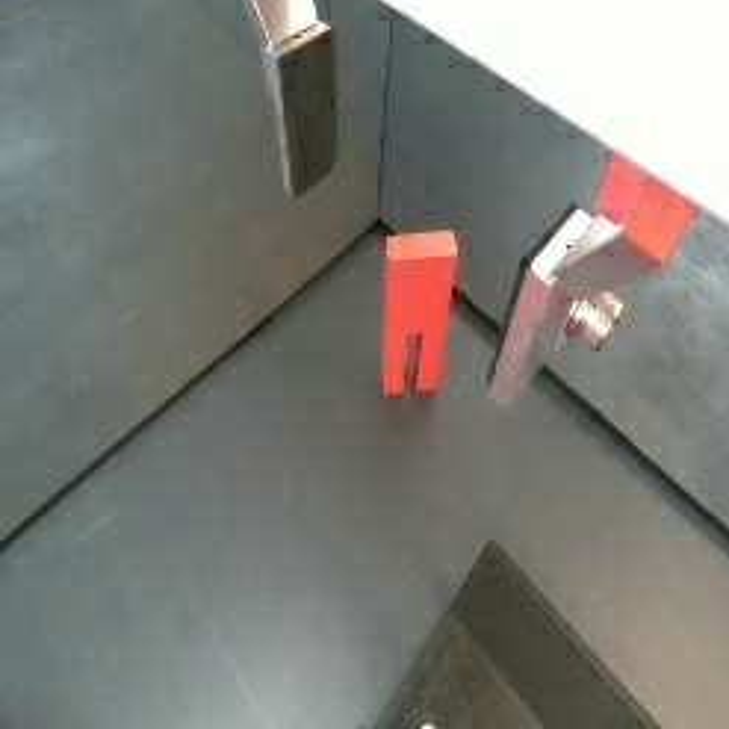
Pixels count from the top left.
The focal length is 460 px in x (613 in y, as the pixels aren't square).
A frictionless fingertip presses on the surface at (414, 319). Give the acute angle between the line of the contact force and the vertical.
89°
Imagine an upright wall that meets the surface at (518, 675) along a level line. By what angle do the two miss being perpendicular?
50°
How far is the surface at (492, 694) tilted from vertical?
89°
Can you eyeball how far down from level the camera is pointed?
54°
